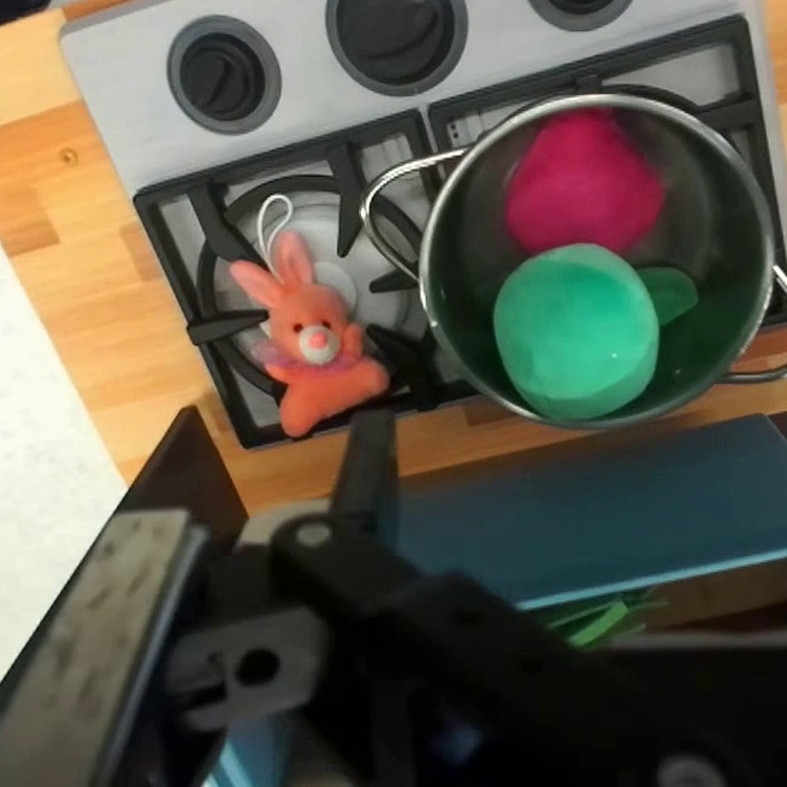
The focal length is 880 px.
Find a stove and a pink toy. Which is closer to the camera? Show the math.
Stove: pixel (493, 36), depth ≈ 37.4 cm
Pink toy: pixel (583, 183), depth ≈ 33.4 cm
Compare the depths: 33.4 < 37.4
Closer to the camera: pink toy
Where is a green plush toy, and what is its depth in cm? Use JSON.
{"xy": [577, 332], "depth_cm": 31.1}
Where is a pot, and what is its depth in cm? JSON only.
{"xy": [716, 202], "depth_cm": 34.6}
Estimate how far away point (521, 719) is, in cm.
7.6
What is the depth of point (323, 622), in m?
0.107
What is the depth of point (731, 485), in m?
0.339
